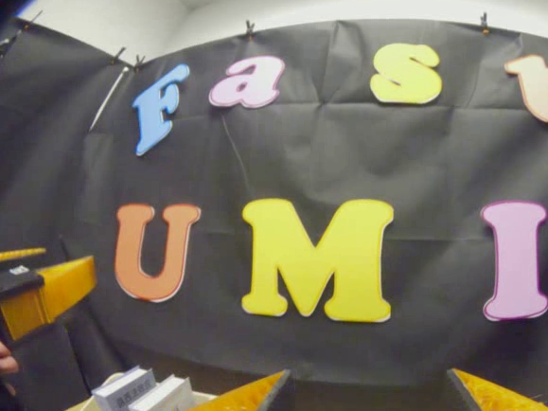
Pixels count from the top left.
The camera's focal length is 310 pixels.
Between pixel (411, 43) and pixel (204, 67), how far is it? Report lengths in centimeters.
60.3
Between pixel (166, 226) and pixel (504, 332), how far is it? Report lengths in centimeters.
88.4
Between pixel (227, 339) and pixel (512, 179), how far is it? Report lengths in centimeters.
81.4
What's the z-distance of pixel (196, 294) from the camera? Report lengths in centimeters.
77.2
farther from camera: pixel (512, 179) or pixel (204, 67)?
pixel (204, 67)
